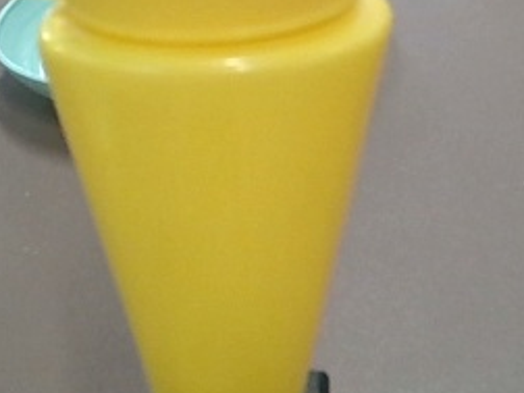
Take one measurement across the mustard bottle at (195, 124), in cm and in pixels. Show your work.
Physical size ~ 3.3 cm
Edge pixels: (57, 105), (360, 147)
Size in the image = sqrt((360 - 57)**2 + (147 - 105)**2) = 306 px
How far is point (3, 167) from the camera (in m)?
0.347
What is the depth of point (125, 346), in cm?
25.2
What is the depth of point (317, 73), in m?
0.080
